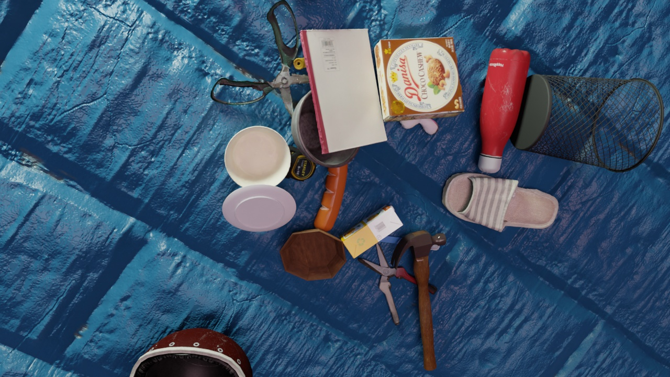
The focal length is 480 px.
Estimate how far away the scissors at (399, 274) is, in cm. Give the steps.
Edges: (358, 258), (436, 290)
Real size parallel to the image plane ≈ 17.9 cm
Apparent size = √((436 − 358)² + (290 − 258)²) = 84 px
Distance from the camera = focal length × real size ÷ apparent size = 480 × 17.9 ÷ 84 = 102.3 cm
